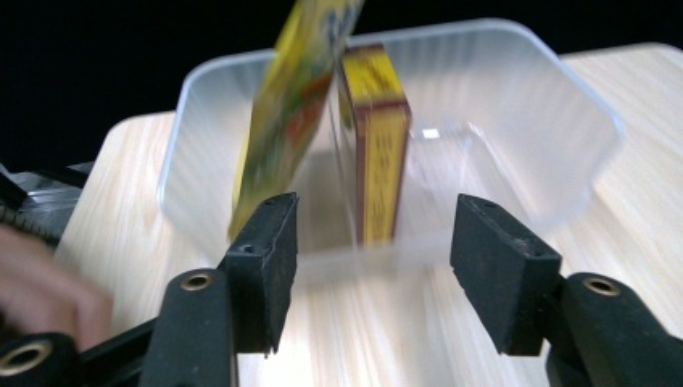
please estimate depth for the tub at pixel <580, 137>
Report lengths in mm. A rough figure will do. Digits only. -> 204
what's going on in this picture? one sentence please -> a gripper's two dark jaws are in front of a clear plastic container on a light wooden surface, with a yellow packet and a yellow and dark red box in it, and a blurry hand off to the left.
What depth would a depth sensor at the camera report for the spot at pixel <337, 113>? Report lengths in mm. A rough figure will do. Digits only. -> 264
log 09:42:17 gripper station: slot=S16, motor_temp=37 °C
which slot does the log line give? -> the log line gives slot S16.
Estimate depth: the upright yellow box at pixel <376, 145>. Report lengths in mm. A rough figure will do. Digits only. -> 153
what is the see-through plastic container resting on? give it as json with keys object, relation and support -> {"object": "clear plastic container", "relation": "on", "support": "light wooden surface"}
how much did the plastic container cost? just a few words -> can't tell from a photo
